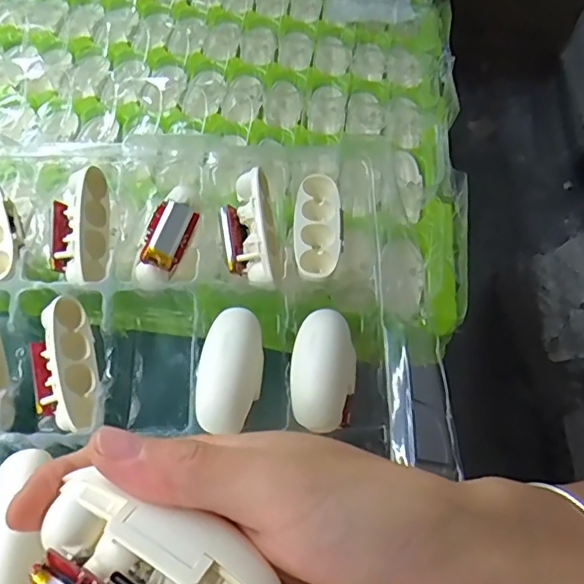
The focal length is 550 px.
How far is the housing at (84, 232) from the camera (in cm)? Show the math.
Edge pixels: (86, 167), (81, 284)
Actual size ≈ 6.0 cm
Apparent size = sqrt((86 - 81)^2 + (284 - 167)^2) = 117 px
Distance from the camera = focal length * actual size / apparent size = 550 * 6.0 / 117 = 28.2 cm
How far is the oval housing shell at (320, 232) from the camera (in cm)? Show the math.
Edge pixels: (317, 173), (317, 279)
Actual size ≈ 5.5 cm
Apparent size = 279 - 173 = 106 px
Distance from the camera = focal length * actual size / apparent size = 550 * 5.5 / 106 = 28.5 cm
